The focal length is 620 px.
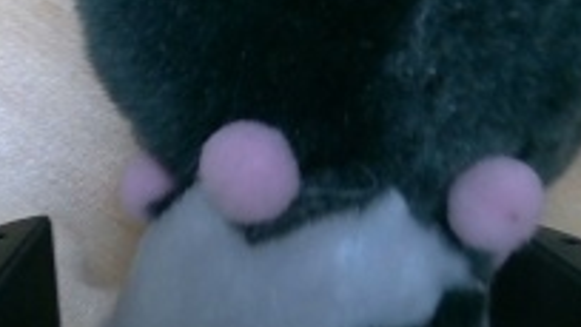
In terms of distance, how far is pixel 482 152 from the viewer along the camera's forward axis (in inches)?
2.64

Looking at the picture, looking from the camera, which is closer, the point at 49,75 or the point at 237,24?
the point at 237,24

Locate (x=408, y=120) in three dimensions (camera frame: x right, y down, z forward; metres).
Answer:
(0.012, -0.004, 0.065)

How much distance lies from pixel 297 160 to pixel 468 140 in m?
0.019

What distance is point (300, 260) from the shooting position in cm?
6.3

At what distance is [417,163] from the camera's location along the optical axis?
0.066m

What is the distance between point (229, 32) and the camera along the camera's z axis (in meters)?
0.055

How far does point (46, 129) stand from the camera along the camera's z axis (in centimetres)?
10.9

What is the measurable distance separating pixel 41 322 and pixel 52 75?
46mm

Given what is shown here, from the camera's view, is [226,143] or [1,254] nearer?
[226,143]

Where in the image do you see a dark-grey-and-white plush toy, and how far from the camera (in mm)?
(328,177), 65 mm

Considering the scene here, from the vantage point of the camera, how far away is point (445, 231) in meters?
0.068

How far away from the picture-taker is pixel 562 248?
0.085m

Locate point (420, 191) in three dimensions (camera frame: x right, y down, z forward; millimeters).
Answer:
(13, 3, 67)

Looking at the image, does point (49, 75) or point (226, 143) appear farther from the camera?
point (49, 75)

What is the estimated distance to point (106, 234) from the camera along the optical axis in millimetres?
112

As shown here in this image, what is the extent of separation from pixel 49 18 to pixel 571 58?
82 millimetres
